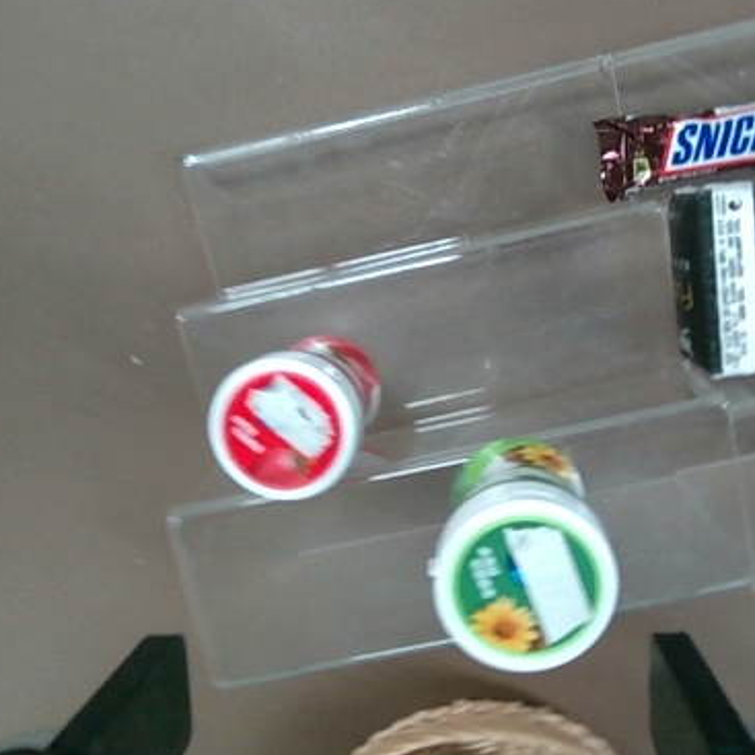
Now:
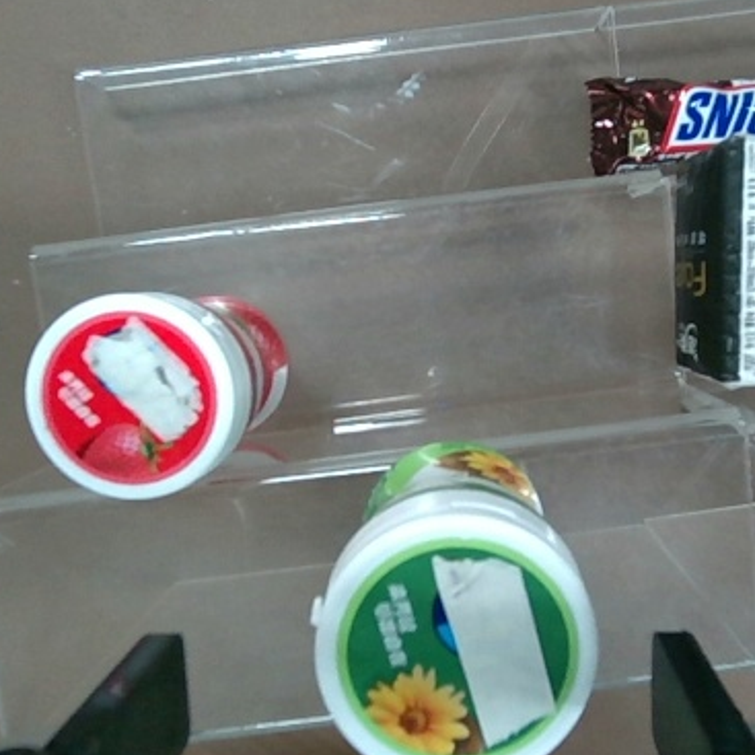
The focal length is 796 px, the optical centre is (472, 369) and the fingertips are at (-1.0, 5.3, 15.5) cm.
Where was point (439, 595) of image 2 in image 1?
[510, 553]
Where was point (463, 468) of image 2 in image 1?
[520, 459]
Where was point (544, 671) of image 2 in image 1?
[581, 595]
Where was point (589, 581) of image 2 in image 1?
[614, 533]
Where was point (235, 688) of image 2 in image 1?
[370, 625]
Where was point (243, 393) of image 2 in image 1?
[359, 418]
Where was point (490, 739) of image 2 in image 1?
[552, 639]
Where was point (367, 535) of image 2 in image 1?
[459, 517]
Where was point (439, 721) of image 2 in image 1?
[518, 630]
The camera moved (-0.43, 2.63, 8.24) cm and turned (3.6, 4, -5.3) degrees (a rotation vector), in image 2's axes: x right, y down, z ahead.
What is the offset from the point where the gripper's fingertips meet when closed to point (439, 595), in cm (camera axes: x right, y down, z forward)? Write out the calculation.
In image 1: (510, 553)
Lens distortion: small, but the shift is too small to rely on once the turn is undone
Estimated depth ≈ 14.6 cm
Right of the camera = (x - centre x) * depth / focal length = (439 - 472) * 14.6 / 796 = -0.6 cm
Down from the camera = (y - centre y) * depth / focal length = (595 - 369) * 14.6 / 796 = 4.1 cm
Offset = (right, down, depth) - fingertips = (-0.6, 4.1, 14.6) - (-1.0, 5.3, 15.5) = (0.4, -1.2, -0.9) cm
Between the fingers? maybe
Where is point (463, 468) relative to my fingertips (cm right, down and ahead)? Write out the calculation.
In image 1: (520, 459)
Lens distortion: small
With the camera's turn undone = (520, 459) rotated by (-3.6, -4, 5.3) degrees = (454, 511)
Parallax in y = 511 - 468 = 43 px
Pixels from centre = 511 - 369 = 142 px
Depth = (focal length * move down - pixels from centre * move ahead) / parallax = (796 * 2.63 - 142 * 8.24) / 43 = (2093.48 - 1170.08) / 43 = 923.4 / 43 = 21.5 cm
Right of the camera = (x - centre x) * depth / focal length = (463 - 472) * 21.5 / 796 = -0.2 cm
Down from the camera = (y - centre y) * depth / focal length = (468 - 369) * 21.5 / 796 = 2.7 cm
Offset = (right, down, depth) - fingertips = (-0.2, 2.7, 21.5) - (-1.0, 5.3, 15.5) = (0.8, -2.6, 6.0) cm
Between the fingers? no
